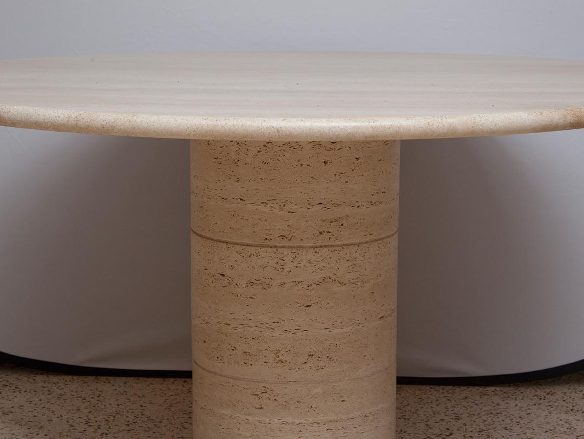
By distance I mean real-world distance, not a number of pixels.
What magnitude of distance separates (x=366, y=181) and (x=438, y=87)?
0.34 meters

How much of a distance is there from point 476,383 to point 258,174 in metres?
1.30

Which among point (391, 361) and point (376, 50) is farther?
point (376, 50)

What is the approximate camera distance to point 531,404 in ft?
9.18

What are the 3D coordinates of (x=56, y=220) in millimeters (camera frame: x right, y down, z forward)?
(-720, 2, 2992)

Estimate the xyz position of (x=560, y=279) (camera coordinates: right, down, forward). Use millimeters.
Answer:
(810, 179, 2926)

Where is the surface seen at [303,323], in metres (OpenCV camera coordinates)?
(0.02, 0.22, 2.03)

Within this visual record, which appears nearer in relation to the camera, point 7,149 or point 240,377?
point 240,377

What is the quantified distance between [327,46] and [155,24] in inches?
20.1

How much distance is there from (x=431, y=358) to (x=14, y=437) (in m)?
1.24

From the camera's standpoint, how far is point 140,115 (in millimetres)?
1367

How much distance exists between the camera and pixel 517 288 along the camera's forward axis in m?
2.94

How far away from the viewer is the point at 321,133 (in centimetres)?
133

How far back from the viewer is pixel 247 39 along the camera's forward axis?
2.89 metres

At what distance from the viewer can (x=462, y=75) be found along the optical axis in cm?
203

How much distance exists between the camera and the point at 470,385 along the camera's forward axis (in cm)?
296

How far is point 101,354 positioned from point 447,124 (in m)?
1.92

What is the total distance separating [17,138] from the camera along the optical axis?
2960mm

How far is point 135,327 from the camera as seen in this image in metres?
3.03

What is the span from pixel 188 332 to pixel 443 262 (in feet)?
2.68

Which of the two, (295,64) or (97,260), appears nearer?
(295,64)
